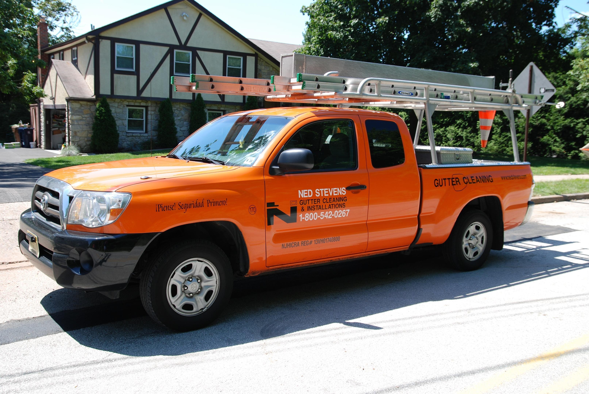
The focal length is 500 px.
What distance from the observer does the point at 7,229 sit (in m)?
7.37

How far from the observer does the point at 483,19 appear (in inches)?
777

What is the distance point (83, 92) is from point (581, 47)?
71.9 feet

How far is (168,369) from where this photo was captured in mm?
3637

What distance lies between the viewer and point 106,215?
12.7ft

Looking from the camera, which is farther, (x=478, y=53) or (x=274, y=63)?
(x=274, y=63)

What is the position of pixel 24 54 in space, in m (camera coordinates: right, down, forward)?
(-10.34, -5.44, 18.97)

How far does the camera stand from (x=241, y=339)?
418 cm

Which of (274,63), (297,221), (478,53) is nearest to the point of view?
(297,221)

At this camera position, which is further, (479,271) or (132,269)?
(479,271)

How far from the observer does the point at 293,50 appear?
103ft

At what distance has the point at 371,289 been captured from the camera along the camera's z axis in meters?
5.65

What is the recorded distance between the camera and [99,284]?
3.88 meters

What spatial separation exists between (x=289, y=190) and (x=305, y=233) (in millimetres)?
471

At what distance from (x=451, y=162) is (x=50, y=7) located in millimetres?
49519

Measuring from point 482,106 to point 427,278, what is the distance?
2.53 metres

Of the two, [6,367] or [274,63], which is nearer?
[6,367]

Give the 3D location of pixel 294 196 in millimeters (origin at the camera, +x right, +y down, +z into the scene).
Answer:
(3, -6, 4660)

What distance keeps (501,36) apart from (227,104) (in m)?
14.0

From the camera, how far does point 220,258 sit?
434 centimetres

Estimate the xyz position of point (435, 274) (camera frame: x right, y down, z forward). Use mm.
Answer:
(1783, 986, 6273)

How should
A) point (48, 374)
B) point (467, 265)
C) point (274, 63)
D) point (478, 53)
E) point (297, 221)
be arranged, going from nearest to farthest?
point (48, 374) → point (297, 221) → point (467, 265) → point (478, 53) → point (274, 63)

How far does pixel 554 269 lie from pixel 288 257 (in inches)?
156
